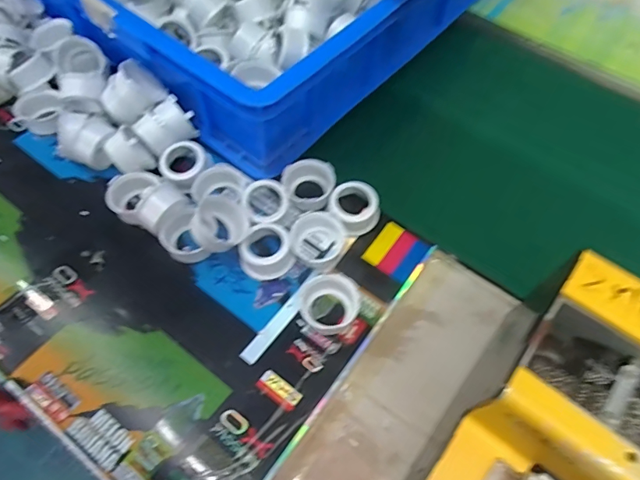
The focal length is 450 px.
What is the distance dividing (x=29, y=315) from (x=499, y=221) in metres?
0.61

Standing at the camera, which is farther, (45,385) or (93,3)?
(93,3)

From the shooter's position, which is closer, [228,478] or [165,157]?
[228,478]

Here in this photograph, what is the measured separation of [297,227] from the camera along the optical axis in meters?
0.45

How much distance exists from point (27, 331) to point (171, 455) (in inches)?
6.92

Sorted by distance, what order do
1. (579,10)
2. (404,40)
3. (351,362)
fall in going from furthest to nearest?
(579,10), (404,40), (351,362)

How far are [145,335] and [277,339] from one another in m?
0.12

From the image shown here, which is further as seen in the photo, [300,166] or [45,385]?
[300,166]

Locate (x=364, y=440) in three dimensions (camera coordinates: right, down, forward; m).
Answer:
(0.037, 0.167, 0.372)

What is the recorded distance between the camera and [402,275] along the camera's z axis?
448 mm

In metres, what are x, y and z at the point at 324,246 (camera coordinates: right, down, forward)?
(0.005, 0.007, 0.463)

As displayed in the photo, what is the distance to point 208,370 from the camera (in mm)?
394

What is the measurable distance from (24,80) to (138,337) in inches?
14.10

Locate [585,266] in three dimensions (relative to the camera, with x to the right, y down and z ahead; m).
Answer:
(0.174, 0.018, 0.293)

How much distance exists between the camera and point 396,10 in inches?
19.64

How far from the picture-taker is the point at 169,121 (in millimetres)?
487

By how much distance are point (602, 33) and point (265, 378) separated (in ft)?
2.25

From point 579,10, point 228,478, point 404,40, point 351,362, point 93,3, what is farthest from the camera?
point 579,10

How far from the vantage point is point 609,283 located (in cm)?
28.8

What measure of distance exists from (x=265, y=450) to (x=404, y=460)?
4.47 inches

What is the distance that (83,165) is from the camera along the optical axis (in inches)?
19.50

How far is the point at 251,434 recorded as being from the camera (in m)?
0.37

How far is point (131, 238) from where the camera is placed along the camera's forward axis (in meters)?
0.46
